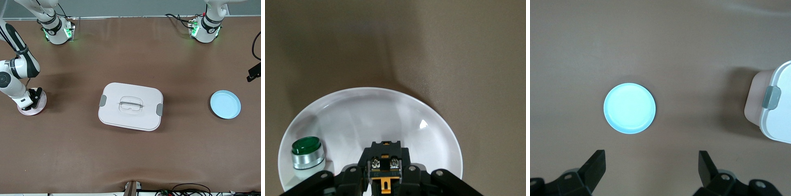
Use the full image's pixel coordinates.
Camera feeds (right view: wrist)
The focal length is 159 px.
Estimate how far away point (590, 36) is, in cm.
54.5
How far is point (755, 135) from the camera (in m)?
0.622
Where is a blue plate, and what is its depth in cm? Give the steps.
Position in the image: (629, 107)
Opposite edges: (603, 108), (655, 108)
Size in the image = 655 − 603 = 52 px
Real size ≈ 18.7 cm
Depth = focal length × real size ÷ size in the image = 159 × 18.7 ÷ 52 = 57.2 cm
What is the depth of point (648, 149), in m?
0.610
